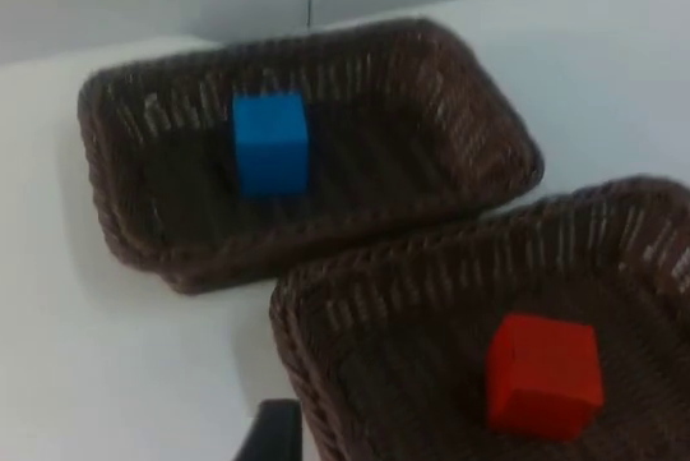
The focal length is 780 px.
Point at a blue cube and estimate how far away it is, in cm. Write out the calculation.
Pixel: (269, 121)
Endpoints: (269, 95), (274, 195)
Size in pixels = √((274 - 269)² + (195 - 95)²) = 100 px
Actual size ≈ 7.0 cm
Distance from the camera = focal length · actual size / size in pixels = 780 · 7.0 / 100 = 54.6 cm
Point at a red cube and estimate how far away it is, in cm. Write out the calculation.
Pixel: (543, 376)
Endpoints: (486, 368), (603, 387)
Size in pixels = √((603 - 486)² + (387 - 368)²) = 119 px
Actual size ≈ 6.7 cm
Distance from the camera = focal length · actual size / size in pixels = 780 · 6.7 / 119 = 43.9 cm
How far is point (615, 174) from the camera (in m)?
0.61
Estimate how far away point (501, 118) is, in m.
0.55
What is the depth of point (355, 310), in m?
0.49
